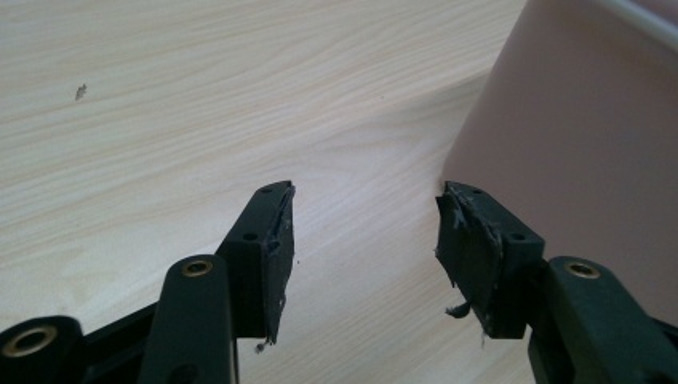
The camera sees the box located at (576, 144) at a depth of 5.2 in.
The Euclidean distance from the box located at (576, 144) to the point at (31, 269) measures 9.8 in.
The estimated depth of the point at (138, 306) from the camera is 6.4 in.
Looking at the point at (347, 37) and the point at (480, 167), what sits nearer the lens is the point at (480, 167).
